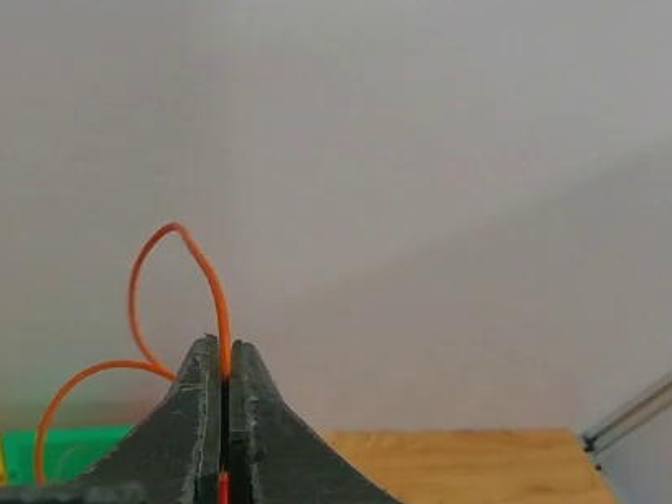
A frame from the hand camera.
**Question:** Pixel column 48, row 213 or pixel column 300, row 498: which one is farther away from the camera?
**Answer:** Pixel column 48, row 213.

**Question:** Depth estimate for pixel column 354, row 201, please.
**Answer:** 0.535 m.

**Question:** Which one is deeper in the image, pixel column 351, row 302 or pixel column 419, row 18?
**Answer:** Pixel column 351, row 302.

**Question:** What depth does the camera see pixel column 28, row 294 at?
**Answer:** 0.472 m.

